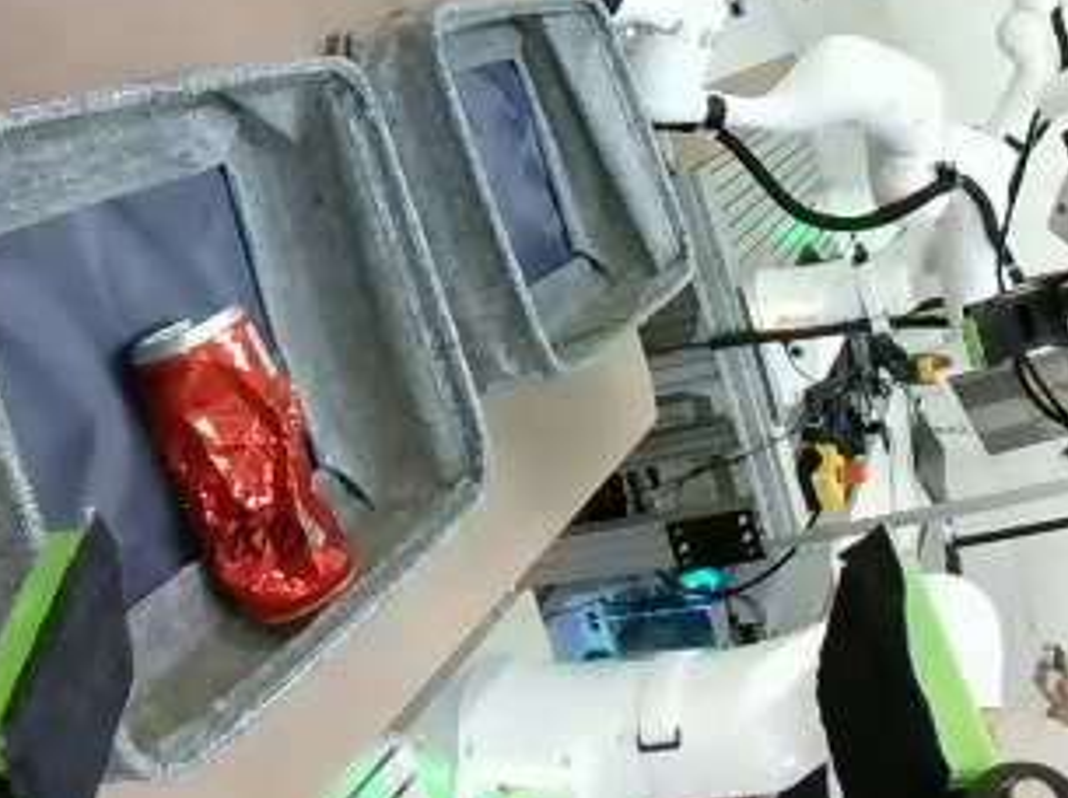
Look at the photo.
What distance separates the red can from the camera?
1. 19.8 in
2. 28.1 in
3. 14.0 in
1. 19.8 in
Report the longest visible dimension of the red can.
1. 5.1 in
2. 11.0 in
1. 5.1 in
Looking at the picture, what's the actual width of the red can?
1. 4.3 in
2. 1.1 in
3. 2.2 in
3. 2.2 in
